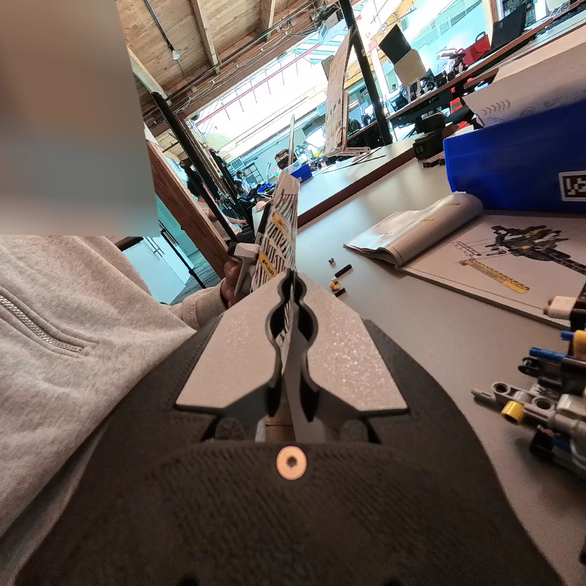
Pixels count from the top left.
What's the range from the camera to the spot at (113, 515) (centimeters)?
4.3 cm

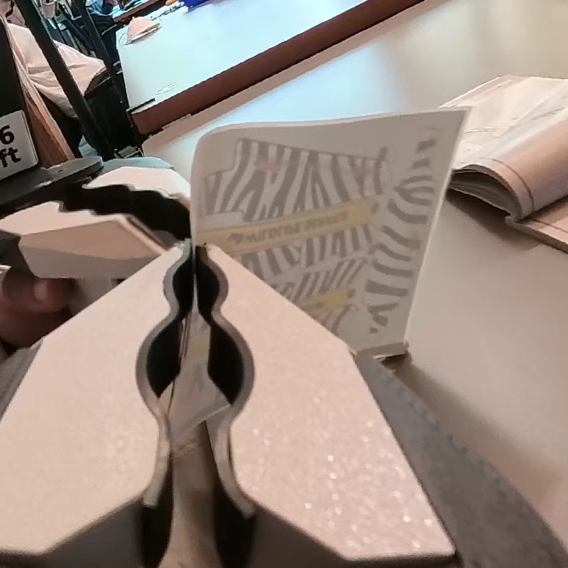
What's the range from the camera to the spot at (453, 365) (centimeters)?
24.3 cm

